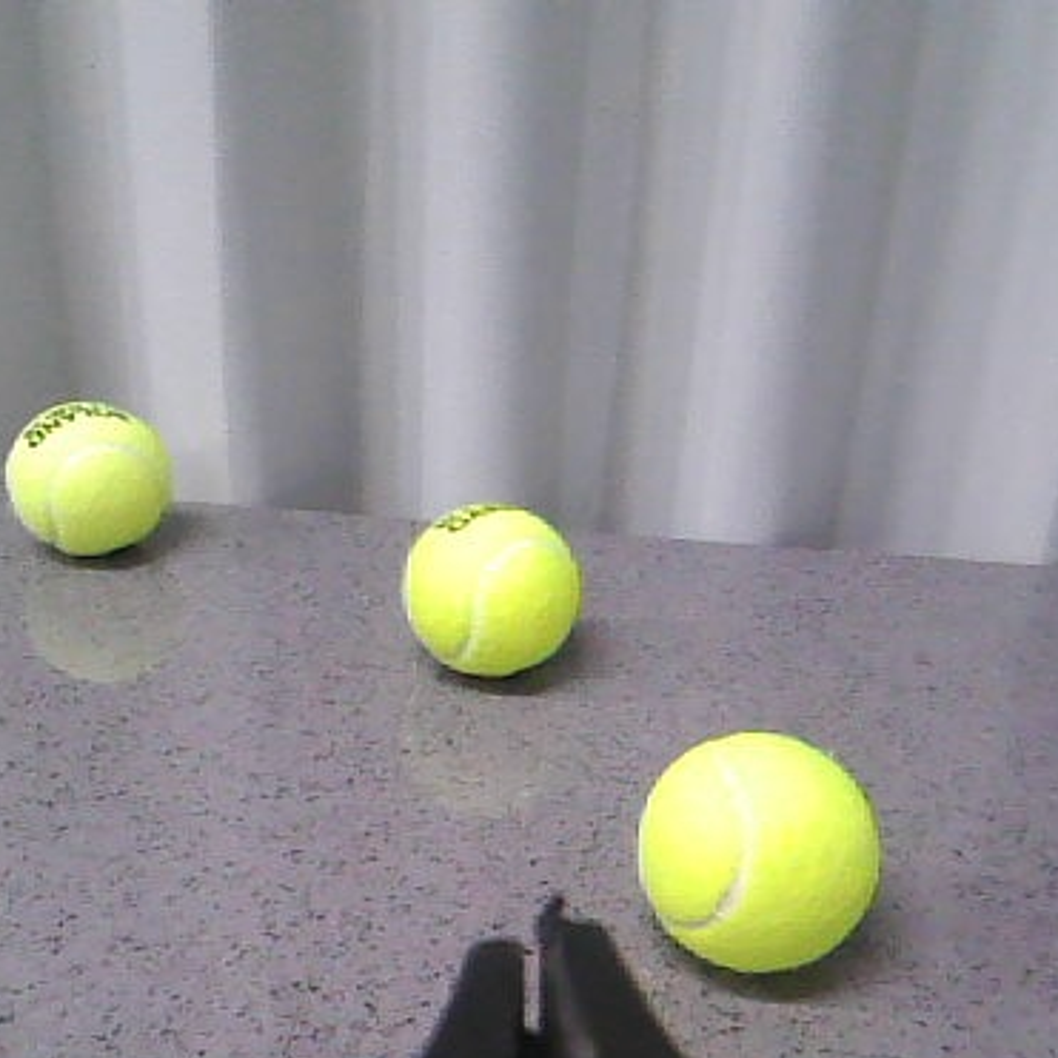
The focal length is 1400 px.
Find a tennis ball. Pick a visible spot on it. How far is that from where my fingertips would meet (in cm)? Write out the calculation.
Where the fingertips would meet: pixel (551, 1036), depth: about 11.7 cm
Tennis ball: pixel (757, 828), depth: about 36.8 cm
Ahead = object depth - fingertip depth = 36.8 - 11.7 = 25.1 cm
Right of the fingertips: about 6.0 cm
Down from the fingertips: about 1.4 cm
Distance = sqrt(ahead^2 + right^2 + down^2) = sqrt(25.1^2 + 6.0^2 + 1.4^2) = 25.8 cm
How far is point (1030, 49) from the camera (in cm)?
58.9
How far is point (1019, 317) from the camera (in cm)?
63.5
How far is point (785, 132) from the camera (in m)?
0.60
